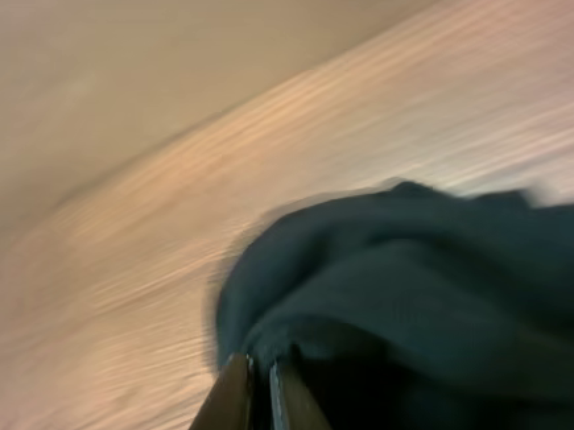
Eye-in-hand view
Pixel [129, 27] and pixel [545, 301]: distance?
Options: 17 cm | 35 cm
35 cm
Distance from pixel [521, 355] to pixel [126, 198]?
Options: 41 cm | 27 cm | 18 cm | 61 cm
41 cm
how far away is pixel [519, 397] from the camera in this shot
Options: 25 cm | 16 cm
25 cm
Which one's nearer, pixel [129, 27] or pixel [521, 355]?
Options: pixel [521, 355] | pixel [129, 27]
pixel [521, 355]
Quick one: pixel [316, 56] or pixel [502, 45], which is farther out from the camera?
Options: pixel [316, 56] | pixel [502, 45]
pixel [316, 56]
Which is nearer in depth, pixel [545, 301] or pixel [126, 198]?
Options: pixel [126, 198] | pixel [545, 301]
pixel [545, 301]
